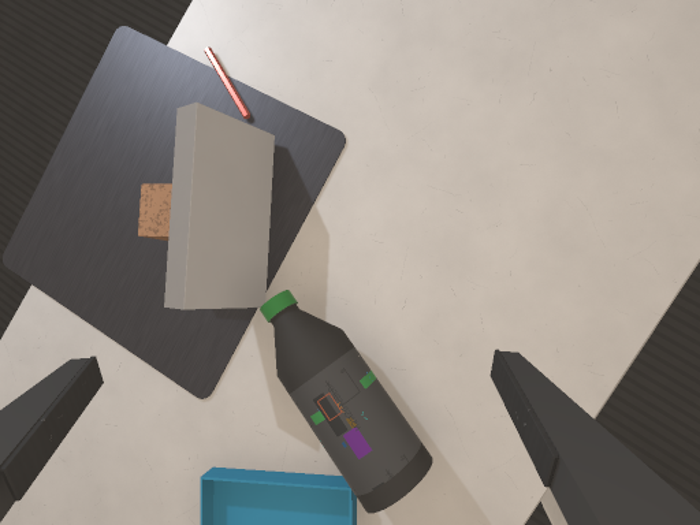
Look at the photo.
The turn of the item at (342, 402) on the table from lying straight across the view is 54°.
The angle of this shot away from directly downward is 12°.
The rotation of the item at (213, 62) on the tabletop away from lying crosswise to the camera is 59°.
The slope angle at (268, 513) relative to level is 0°.
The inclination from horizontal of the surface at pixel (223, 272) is 66°.
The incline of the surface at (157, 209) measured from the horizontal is 0°.
